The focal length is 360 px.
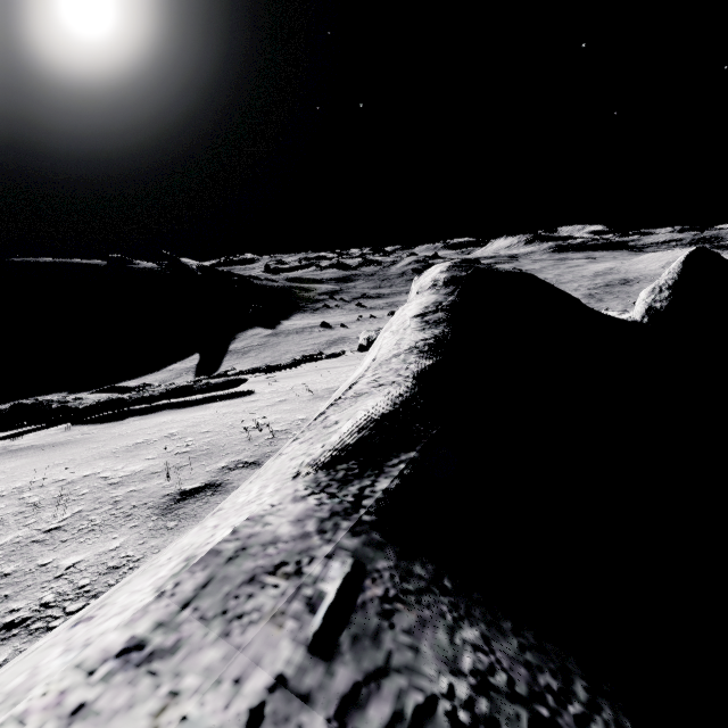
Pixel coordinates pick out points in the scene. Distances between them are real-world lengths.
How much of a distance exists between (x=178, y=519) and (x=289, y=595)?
1172mm

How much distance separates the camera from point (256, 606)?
100cm

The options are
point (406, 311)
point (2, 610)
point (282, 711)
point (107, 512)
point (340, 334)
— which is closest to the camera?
point (282, 711)

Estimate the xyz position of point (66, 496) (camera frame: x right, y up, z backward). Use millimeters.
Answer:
(-1866, -831, -2283)

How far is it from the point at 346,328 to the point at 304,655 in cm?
6439

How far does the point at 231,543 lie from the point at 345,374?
5.30 meters

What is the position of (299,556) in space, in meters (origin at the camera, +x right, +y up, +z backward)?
(-0.21, -0.62, -1.17)

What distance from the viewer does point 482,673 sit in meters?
0.91

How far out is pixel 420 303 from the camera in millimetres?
3873

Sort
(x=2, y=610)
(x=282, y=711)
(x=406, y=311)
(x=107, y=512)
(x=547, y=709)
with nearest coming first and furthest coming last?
(x=282, y=711) → (x=547, y=709) → (x=2, y=610) → (x=107, y=512) → (x=406, y=311)

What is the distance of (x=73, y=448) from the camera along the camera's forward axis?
334 centimetres

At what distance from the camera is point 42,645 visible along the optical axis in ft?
3.36

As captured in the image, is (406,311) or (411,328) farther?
(406,311)

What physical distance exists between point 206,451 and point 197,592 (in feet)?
6.42

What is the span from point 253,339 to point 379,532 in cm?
6621

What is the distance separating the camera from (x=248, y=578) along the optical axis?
1.10m

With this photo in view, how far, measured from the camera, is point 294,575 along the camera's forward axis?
110 cm

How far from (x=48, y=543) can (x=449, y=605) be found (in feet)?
6.35

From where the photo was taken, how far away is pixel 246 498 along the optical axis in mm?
1568

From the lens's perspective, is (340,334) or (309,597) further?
(340,334)

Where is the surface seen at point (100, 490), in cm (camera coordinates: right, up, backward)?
(-168, -81, -232)

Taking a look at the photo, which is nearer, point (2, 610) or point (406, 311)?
point (2, 610)

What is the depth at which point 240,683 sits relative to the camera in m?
0.82
